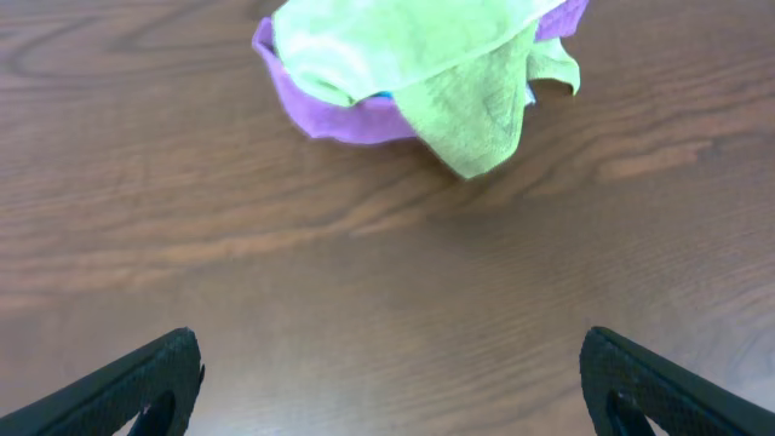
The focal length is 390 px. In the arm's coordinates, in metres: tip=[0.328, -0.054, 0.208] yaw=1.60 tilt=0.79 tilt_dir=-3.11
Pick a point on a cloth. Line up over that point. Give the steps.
Cloth: pixel (359, 49)
Going straight down, the gripper lands at: (384, 362)
Offset right in the picture ≈ -0.021 m
Offset up in the picture ≈ 0.212 m
Picture right, in the arm's axes = (cos(yaw), sin(yaw)) = (cos(1.60), sin(1.60)) = (-0.029, 1.000)
Picture up, in the arm's axes = (-sin(yaw), cos(yaw)) = (-1.000, -0.029)
Move = offset right * picture right + offset up * picture up = -0.021 * (-0.029, 1.000) + 0.212 * (-1.000, -0.029) = (-0.211, -0.027) m
New position = tip + move = (0.328, -0.054) + (-0.211, -0.027) = (0.117, -0.081) m
Distance to move = sqrt((-0.211)^2 + (-0.027)^2) = 0.213 m
Lined up to begin with (within 0.02 m)? 0.213 >= 0.02, so no
